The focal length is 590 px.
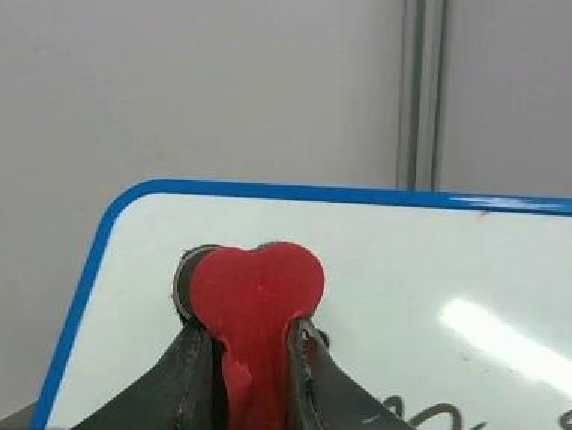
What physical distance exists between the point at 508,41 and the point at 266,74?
20.6 cm

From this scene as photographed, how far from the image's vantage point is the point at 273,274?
13.5 centimetres

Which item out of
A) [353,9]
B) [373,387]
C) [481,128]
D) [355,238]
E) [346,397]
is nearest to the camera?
[346,397]

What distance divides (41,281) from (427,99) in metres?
0.369

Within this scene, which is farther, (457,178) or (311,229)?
(457,178)

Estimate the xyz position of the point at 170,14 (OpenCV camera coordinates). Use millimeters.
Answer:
(-69, -119, 353)

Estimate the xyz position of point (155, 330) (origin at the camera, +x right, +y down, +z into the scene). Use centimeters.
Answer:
(-4.3, 3.7, 18.6)

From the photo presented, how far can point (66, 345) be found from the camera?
0.189 metres

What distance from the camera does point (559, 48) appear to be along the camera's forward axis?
464 mm

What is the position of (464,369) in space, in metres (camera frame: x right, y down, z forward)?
(0.049, 0.043, 0.162)

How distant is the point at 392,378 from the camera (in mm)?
164

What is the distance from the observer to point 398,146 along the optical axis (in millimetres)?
570

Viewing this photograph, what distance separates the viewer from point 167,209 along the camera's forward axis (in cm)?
21.2

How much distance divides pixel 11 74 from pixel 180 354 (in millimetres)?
234

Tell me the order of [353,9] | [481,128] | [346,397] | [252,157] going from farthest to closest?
[481,128] → [353,9] → [252,157] → [346,397]

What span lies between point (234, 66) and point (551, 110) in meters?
0.257

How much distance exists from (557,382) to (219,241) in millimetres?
110

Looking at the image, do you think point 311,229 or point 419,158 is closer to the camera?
point 311,229

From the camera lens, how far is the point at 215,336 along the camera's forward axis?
0.426ft

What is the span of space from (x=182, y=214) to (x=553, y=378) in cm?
12.8

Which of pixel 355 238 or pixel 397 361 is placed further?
pixel 355 238

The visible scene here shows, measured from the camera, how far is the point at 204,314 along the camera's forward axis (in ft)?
0.426

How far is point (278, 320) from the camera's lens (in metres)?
0.133
